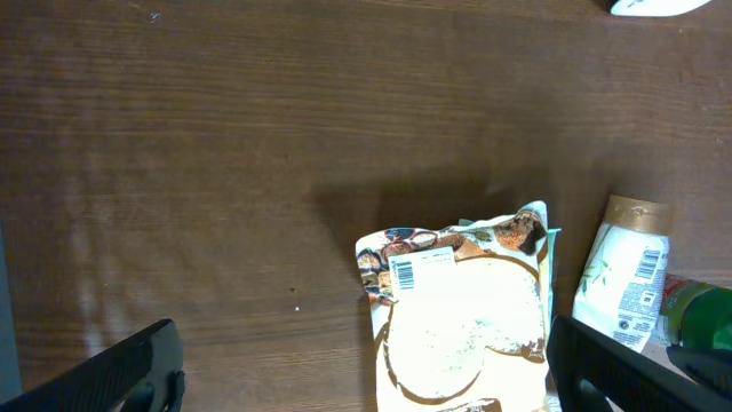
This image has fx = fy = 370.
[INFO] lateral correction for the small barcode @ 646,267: Right.
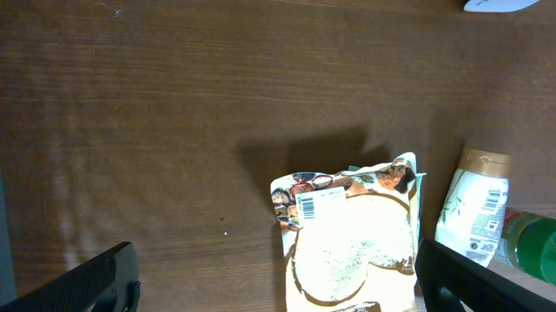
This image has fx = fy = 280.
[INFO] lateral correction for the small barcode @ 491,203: Right.
